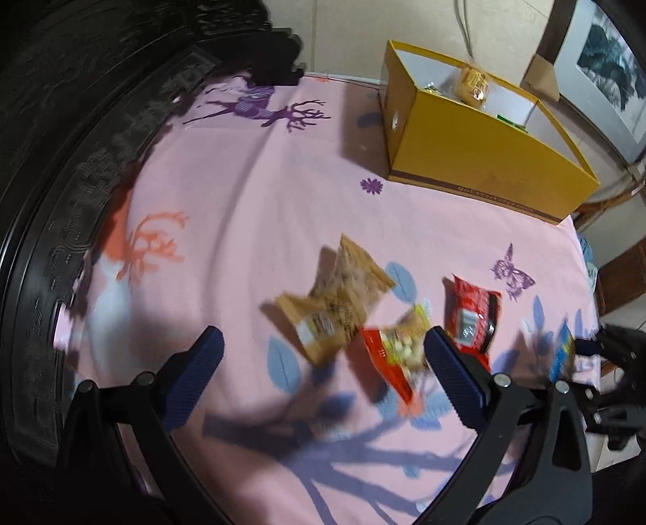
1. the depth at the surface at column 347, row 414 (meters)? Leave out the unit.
0.168
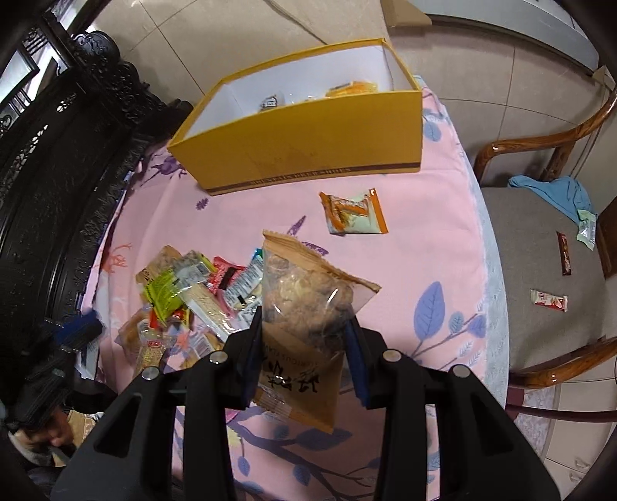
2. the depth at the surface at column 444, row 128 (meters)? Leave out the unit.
0.285
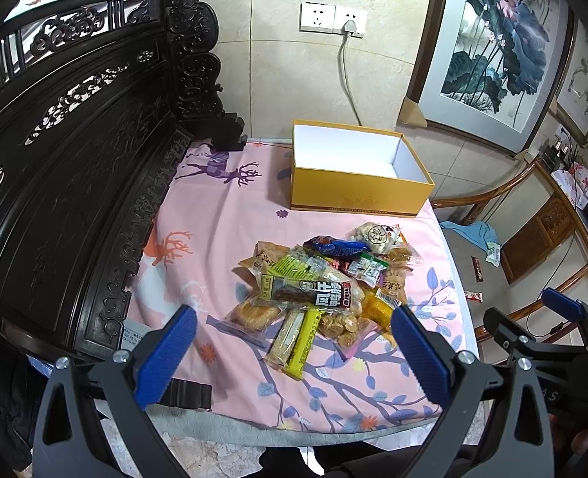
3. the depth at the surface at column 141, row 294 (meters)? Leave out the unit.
0.388
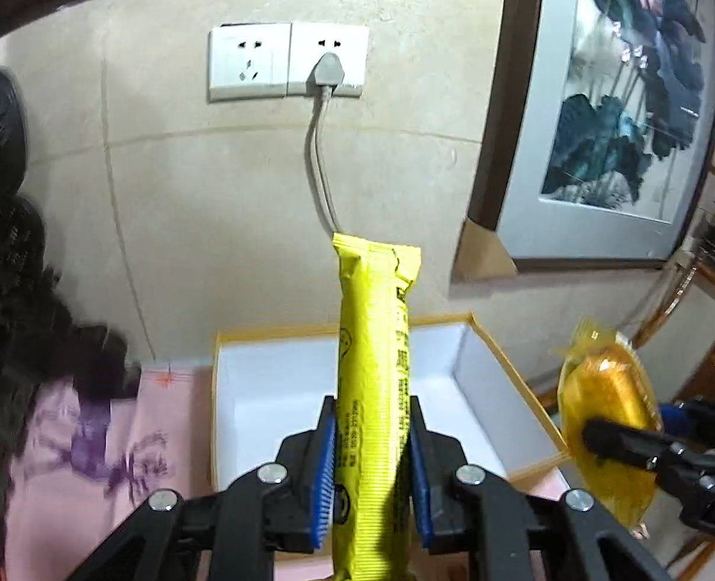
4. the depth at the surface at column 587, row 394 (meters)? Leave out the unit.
0.133
